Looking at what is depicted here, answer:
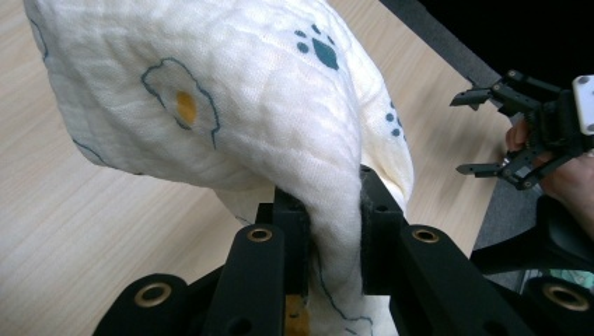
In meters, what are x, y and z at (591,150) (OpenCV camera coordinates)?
(0.306, -0.018, 0.314)

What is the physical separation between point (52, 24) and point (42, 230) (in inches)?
8.76

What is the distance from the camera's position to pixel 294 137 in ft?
0.248

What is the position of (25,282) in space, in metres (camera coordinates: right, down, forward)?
(-0.202, 0.085, 0.225)

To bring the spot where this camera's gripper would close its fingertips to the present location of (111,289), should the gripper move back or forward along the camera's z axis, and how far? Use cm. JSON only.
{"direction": "forward", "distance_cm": 12.8}

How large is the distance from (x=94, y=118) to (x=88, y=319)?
0.212 metres

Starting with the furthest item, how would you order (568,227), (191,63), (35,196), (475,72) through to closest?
(475,72)
(568,227)
(35,196)
(191,63)

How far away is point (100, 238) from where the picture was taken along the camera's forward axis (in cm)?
24.8

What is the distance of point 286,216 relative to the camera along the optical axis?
7.8 cm

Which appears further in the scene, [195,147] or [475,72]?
[475,72]

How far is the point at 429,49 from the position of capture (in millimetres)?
455

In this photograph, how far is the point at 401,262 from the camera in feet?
0.231

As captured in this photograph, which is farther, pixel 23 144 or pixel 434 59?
pixel 434 59

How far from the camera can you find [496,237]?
1.242 metres

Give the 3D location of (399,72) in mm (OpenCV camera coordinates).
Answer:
(143, -134, 422)

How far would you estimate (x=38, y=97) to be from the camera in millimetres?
263

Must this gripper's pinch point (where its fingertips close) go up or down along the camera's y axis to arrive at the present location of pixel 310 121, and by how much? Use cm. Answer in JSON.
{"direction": "up", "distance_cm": 1.9}

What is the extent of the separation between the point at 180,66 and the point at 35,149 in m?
0.255

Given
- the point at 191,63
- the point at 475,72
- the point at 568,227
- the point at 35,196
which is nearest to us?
the point at 191,63

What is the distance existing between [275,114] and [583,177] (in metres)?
0.452

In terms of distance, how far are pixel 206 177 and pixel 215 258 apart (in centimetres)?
19.4

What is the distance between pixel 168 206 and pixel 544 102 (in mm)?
410

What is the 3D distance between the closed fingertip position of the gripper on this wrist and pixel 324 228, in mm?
34

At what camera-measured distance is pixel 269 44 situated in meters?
0.077

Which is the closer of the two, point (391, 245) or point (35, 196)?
point (391, 245)

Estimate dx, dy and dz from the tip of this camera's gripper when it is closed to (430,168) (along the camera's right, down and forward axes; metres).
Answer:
(0.162, -0.007, 0.275)

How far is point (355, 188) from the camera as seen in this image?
8.2cm
